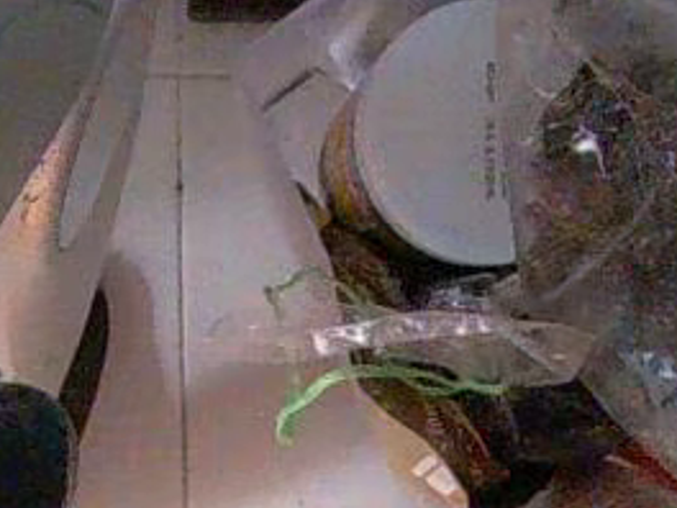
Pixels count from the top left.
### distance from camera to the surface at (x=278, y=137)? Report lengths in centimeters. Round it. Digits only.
54

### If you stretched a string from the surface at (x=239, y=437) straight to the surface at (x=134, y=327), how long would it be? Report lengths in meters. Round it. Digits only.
0.08

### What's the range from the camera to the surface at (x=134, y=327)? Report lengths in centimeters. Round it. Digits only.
55

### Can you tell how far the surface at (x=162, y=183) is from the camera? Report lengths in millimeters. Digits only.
549

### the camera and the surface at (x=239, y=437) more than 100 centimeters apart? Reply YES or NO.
NO

